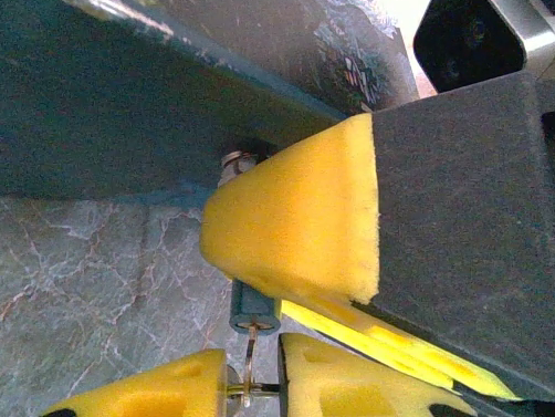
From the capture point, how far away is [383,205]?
7.8 cm

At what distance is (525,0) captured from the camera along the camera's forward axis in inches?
4.70

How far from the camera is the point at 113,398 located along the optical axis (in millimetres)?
68

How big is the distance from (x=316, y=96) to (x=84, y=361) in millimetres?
89

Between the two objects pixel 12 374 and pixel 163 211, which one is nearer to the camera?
pixel 12 374

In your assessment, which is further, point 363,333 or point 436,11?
point 436,11

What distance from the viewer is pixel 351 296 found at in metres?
0.073

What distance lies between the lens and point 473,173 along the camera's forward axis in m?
0.079

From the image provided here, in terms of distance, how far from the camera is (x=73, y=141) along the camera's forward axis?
8.1 centimetres

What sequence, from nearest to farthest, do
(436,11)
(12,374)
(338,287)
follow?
(338,287) → (12,374) → (436,11)

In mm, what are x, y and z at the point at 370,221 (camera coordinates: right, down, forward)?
(16, 2, 77)

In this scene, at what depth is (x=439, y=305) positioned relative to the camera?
0.237 ft

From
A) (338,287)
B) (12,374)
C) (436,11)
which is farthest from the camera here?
(436,11)

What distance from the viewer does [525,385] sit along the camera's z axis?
2.81 inches

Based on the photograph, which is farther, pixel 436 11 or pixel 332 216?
pixel 436 11

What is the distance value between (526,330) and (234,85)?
2.38 inches

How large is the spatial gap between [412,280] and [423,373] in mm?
34

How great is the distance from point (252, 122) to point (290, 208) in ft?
0.064

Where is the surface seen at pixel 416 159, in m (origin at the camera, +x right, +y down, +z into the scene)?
(0.025, -0.009, 0.080)

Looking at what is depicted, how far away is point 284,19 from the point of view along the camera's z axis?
0.087 metres

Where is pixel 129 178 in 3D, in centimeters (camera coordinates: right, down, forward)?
(-3.8, -0.8, 11.0)

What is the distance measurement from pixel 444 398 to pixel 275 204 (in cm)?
4.2

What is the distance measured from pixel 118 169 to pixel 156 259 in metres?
0.046
